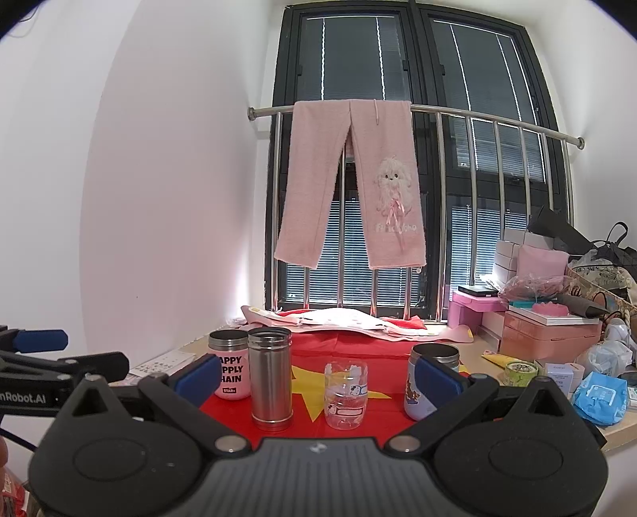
> Let me know whether the surface at [453, 90] is farther from the camera than 100 in.
[A] Yes
[B] No
B
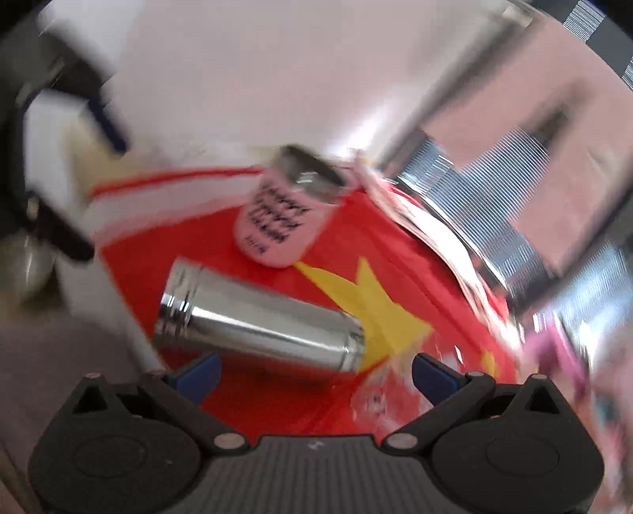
> Let me know whether the surface at [154, 179] is farther from the camera than 6 in.
[A] Yes
[B] No
A
